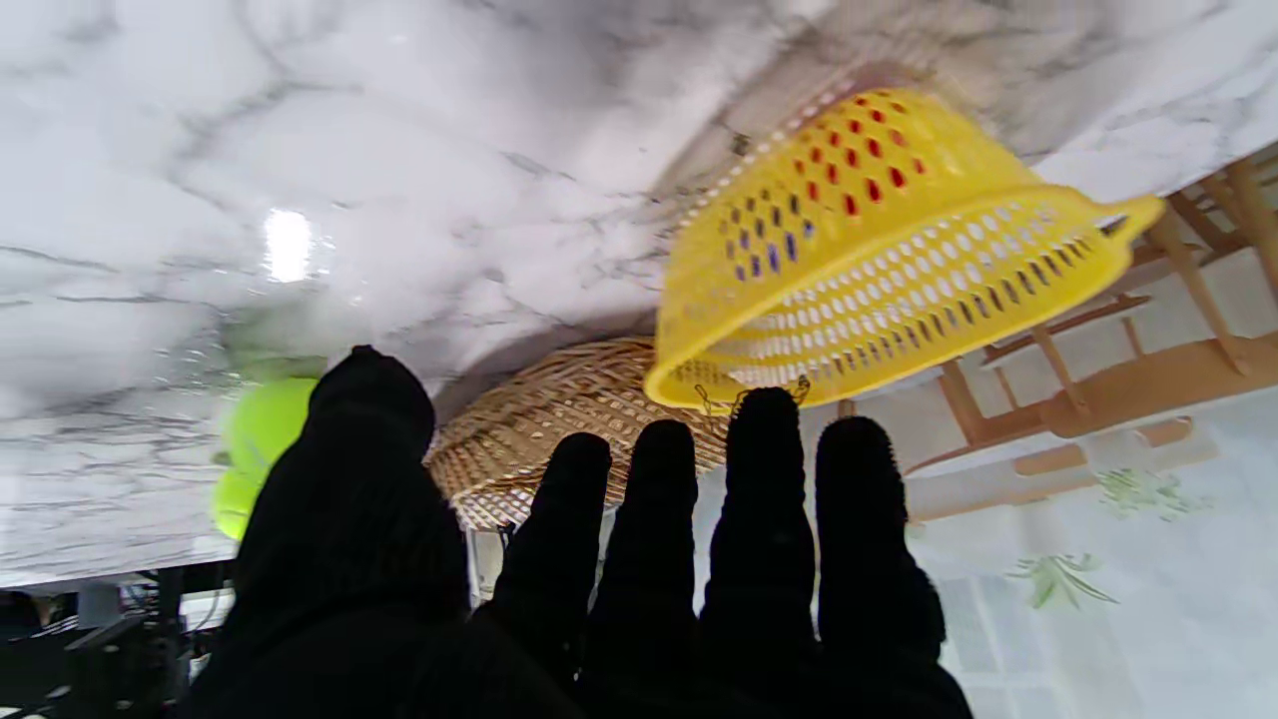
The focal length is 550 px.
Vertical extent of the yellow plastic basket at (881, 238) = 0.070 metres
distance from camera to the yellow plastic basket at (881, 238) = 0.146 metres
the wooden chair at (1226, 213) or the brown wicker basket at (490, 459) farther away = the wooden chair
